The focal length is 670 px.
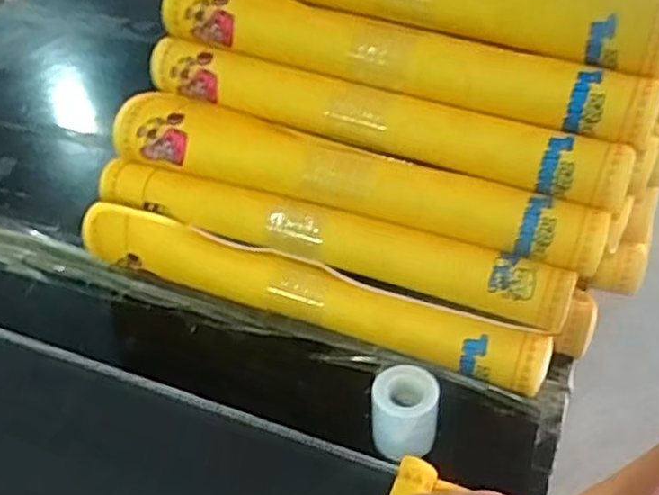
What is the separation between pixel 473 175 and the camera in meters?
0.648

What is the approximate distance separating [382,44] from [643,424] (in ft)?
4.529

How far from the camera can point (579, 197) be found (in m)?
0.600

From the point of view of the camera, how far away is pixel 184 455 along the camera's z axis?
0.575m

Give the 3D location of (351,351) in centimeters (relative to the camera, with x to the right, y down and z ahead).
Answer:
(2.4, 10.8, 68.8)

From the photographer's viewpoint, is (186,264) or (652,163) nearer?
(652,163)

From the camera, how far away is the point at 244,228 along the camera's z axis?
711 mm

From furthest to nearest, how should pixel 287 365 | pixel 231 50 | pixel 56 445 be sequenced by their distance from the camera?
pixel 231 50
pixel 287 365
pixel 56 445

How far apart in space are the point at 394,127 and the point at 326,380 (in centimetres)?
26.4

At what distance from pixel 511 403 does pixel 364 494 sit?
0.180 m

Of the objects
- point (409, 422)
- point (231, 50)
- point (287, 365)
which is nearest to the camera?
point (409, 422)

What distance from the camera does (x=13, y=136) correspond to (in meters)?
1.094

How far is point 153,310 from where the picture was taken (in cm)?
76.8

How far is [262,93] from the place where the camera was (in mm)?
728

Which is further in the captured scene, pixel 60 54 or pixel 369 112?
pixel 60 54

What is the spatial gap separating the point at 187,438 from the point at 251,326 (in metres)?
0.172

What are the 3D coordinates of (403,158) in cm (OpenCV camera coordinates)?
(7.5, -9.0, 68.1)

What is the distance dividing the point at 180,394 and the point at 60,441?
0.111 m

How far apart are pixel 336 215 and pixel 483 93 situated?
188 mm

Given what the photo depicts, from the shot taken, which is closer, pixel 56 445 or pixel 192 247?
pixel 56 445

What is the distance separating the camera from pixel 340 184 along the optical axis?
2.220 feet

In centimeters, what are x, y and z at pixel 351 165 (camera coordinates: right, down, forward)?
(2.3, -8.2, 67.8)

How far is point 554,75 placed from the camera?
64.5 centimetres
